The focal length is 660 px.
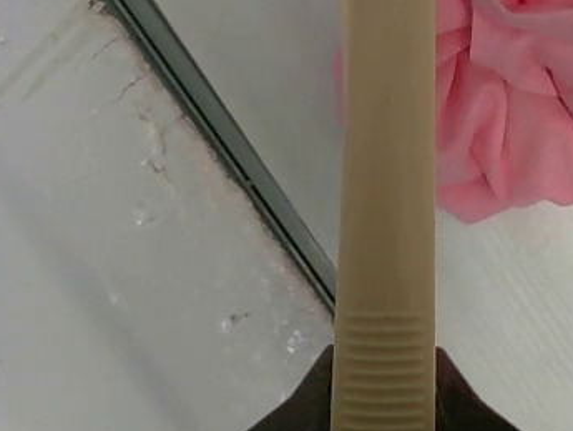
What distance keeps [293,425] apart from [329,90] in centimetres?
22.8

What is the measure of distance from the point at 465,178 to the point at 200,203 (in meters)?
0.134

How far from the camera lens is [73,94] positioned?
0.344 meters

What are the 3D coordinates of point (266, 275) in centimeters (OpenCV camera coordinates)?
(-0.9, 3.0, 33.0)

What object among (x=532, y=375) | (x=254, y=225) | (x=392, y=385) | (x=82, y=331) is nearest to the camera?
(x=392, y=385)

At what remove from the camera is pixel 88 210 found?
0.354 meters

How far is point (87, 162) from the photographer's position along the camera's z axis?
1.145ft

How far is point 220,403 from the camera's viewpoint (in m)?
0.352

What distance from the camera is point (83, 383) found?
379mm

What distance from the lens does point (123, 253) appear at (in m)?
0.353

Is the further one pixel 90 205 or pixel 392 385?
pixel 90 205

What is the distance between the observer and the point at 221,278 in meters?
0.337

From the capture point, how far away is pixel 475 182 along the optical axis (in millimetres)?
271

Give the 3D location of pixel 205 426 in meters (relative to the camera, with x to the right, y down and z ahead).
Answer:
(-0.044, 0.115, 0.358)

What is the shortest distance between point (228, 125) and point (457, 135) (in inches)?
4.68

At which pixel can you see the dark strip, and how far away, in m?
(181, 87), 0.332 m

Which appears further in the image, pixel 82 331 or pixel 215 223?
pixel 82 331

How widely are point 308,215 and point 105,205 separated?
106mm
